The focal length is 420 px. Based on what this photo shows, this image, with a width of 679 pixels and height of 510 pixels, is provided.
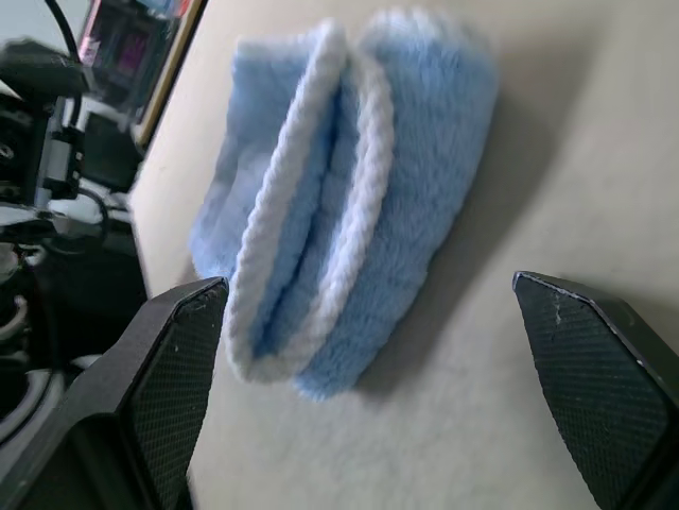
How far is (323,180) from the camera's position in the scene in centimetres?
12.3

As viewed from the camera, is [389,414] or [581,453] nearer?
[581,453]

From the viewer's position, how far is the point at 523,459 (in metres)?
0.092

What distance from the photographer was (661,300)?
3.27 inches

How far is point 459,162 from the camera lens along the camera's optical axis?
0.111 meters

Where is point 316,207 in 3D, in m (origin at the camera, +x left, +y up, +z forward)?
(0.005, 0.014, 0.124)

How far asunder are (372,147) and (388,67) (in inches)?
0.96

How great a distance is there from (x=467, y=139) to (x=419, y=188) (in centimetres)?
1.8

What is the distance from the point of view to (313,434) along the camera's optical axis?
152mm

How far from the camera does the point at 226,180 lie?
0.201 metres

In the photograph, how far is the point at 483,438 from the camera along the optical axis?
0.101m

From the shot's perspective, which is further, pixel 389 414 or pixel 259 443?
pixel 259 443

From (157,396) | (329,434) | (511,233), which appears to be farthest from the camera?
(329,434)

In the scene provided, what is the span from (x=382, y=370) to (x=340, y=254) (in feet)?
0.142

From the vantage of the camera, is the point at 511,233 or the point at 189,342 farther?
the point at 511,233

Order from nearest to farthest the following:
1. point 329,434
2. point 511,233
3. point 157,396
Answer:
point 157,396
point 511,233
point 329,434

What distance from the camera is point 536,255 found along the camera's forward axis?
0.334 ft

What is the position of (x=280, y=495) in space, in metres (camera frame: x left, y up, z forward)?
(0.021, -0.092, 0.159)

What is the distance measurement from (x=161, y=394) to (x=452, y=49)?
100mm

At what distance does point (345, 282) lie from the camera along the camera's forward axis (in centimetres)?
11.1

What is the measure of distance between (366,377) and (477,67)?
3.79 inches

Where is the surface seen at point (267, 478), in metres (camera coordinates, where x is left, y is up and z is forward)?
(0.027, -0.091, 0.169)

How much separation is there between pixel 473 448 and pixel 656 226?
0.212 feet
